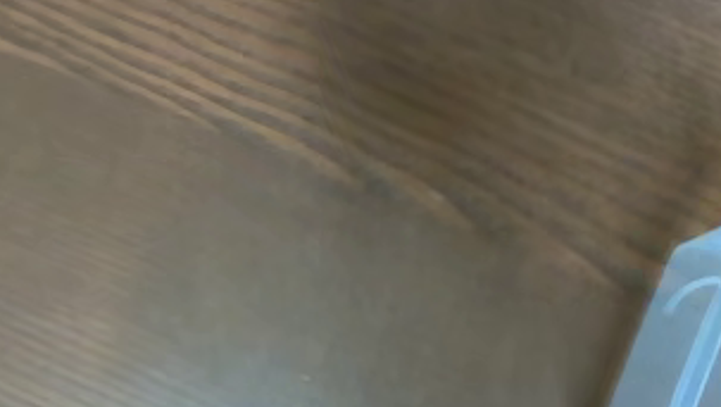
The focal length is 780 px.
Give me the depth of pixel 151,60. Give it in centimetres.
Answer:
39 centimetres
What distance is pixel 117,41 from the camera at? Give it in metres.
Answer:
0.39 metres
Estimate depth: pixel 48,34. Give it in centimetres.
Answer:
39 centimetres
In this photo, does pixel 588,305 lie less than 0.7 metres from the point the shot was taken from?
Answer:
yep
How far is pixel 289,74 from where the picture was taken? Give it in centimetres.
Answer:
40 centimetres
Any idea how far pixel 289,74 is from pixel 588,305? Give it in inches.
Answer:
7 inches
